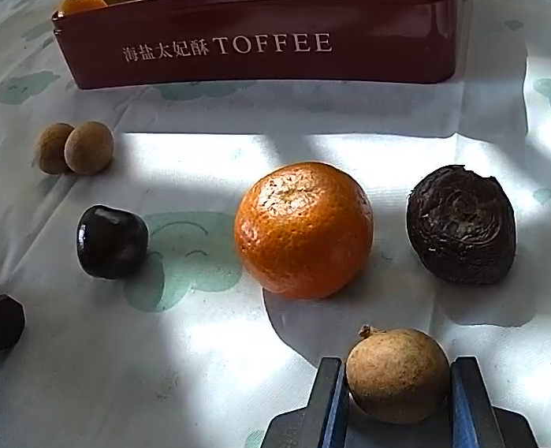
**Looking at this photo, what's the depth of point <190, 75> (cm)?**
25.4 centimetres

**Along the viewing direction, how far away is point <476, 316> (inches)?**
5.1 inches

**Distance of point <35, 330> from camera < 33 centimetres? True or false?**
true

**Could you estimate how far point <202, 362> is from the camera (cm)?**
14.3 centimetres

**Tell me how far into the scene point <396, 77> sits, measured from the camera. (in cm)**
21.4 centimetres

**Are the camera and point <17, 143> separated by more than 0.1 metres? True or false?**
true

